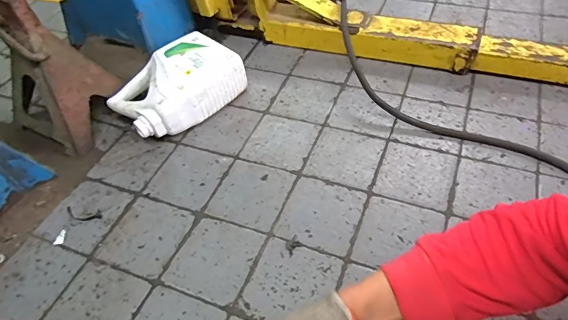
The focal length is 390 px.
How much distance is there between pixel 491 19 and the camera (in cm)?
110.6

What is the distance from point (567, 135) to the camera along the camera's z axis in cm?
80.9

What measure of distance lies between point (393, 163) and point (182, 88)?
0.490m

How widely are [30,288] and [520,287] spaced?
77.2 centimetres

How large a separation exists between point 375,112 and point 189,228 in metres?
0.491

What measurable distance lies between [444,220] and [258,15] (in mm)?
734

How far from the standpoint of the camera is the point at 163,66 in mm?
937

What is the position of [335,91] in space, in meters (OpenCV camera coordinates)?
(0.130, -0.172, 0.986)

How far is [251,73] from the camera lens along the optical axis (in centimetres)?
107.2

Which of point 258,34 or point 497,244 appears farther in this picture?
point 258,34

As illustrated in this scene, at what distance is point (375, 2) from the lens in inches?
48.18

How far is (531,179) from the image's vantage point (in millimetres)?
759

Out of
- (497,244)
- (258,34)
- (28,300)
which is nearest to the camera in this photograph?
(497,244)

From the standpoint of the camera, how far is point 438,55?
96.1 centimetres

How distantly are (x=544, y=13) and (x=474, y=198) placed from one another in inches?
27.90

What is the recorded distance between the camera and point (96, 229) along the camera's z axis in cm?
80.2

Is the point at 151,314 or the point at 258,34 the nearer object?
the point at 151,314

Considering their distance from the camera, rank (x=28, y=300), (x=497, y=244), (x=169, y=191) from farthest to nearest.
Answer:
(x=169, y=191), (x=28, y=300), (x=497, y=244)

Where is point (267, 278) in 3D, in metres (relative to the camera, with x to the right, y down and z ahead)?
(-0.028, 0.209, 0.700)

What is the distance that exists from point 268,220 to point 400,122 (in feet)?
1.233

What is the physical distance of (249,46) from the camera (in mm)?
1148

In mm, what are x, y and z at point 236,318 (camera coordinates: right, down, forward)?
(-78, 262, 664)

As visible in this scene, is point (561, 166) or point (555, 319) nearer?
point (555, 319)
